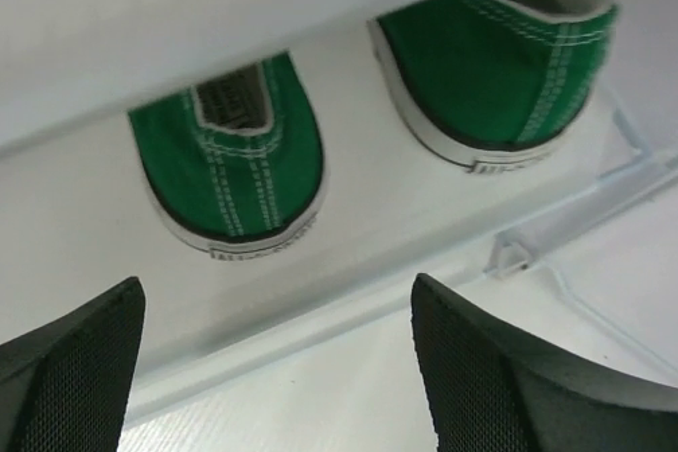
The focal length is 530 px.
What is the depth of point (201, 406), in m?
0.327
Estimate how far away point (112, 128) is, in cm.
20.6
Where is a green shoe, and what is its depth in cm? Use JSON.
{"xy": [491, 63], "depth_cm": 15.8}
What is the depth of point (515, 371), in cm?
8.3
